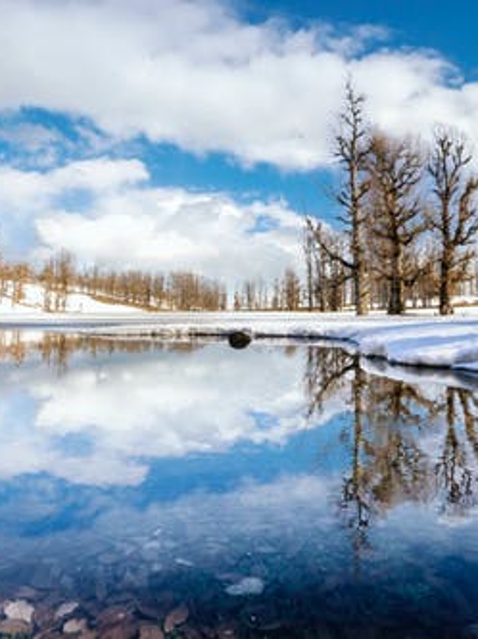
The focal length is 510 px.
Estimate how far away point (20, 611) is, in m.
2.398
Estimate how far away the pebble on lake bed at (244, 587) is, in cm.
263.5
